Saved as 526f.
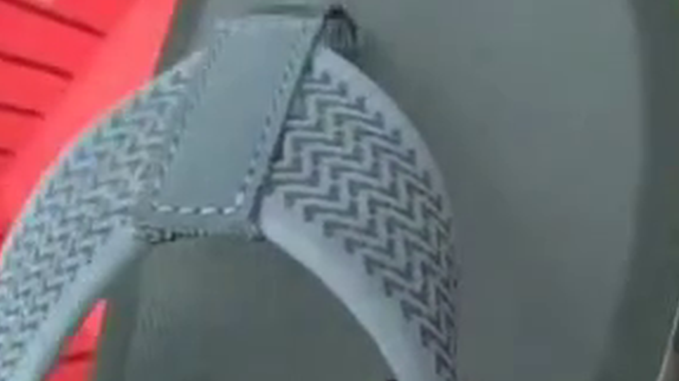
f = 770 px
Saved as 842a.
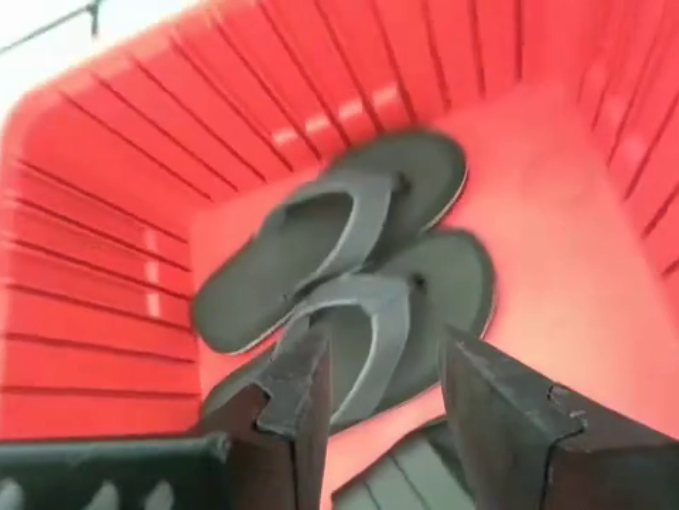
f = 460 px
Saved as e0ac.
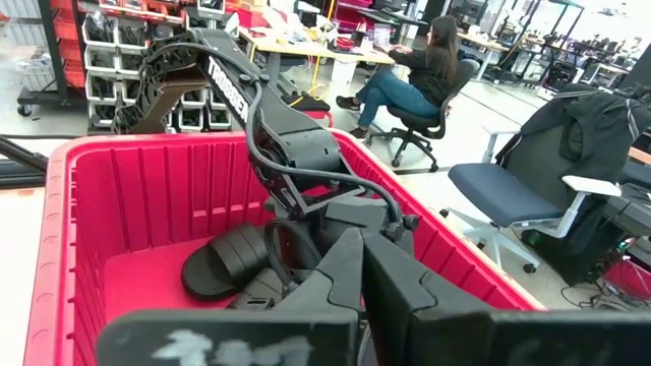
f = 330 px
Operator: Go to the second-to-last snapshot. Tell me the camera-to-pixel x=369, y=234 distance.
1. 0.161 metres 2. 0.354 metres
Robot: 2. 0.354 metres
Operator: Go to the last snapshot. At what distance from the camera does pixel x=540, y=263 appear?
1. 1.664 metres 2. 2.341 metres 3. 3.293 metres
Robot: 2. 2.341 metres
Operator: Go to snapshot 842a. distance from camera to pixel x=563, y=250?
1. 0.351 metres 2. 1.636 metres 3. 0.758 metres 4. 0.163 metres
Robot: 1. 0.351 metres
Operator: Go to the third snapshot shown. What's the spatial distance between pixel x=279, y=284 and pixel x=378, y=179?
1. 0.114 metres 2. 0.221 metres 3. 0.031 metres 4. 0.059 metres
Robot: 2. 0.221 metres
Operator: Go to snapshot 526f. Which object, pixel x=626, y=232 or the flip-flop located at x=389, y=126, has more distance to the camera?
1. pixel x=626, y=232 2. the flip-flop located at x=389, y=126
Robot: 1. pixel x=626, y=232
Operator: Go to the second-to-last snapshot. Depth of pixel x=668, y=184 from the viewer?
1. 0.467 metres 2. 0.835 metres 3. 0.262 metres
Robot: 3. 0.262 metres
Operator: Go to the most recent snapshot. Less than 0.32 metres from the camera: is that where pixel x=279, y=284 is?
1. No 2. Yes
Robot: 1. No
